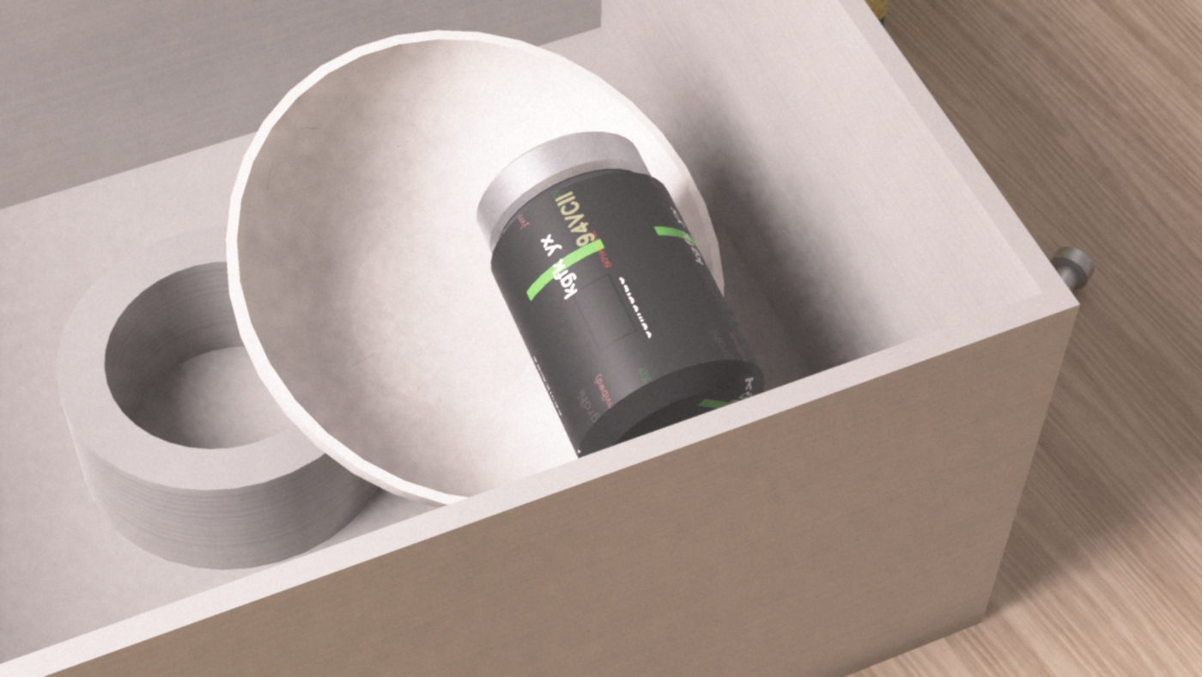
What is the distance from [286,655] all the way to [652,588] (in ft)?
0.358

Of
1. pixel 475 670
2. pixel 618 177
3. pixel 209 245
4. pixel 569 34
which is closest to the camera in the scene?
pixel 475 670

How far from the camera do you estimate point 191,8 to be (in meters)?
0.792

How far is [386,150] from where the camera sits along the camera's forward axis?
73.8 cm

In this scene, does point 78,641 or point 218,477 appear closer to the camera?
point 78,641

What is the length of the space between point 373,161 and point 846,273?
15.8 centimetres

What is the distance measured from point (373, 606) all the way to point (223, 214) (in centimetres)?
29.8

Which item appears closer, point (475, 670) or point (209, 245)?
point (475, 670)

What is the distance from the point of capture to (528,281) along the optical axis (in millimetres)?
665

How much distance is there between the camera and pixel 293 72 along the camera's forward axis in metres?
0.837

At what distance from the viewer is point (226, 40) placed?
0.810 m

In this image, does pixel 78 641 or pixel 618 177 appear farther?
pixel 618 177

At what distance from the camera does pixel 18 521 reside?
0.747 m

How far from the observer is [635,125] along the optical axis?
28.84 inches

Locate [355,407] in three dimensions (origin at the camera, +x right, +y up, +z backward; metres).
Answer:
(-0.077, -0.022, -0.711)

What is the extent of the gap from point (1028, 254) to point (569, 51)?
1.030 ft

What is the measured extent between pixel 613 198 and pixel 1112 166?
26.9 centimetres

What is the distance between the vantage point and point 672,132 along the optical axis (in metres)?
0.848

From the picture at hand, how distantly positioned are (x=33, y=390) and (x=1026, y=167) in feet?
1.229

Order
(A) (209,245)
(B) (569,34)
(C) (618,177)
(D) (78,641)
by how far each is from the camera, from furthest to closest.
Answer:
1. (B) (569,34)
2. (A) (209,245)
3. (C) (618,177)
4. (D) (78,641)

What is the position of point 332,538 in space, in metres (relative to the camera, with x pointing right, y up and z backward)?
(-0.089, -0.066, -0.746)

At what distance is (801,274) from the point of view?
0.767m

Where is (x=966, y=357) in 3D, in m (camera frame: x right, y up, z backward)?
(0.097, -0.005, -0.595)
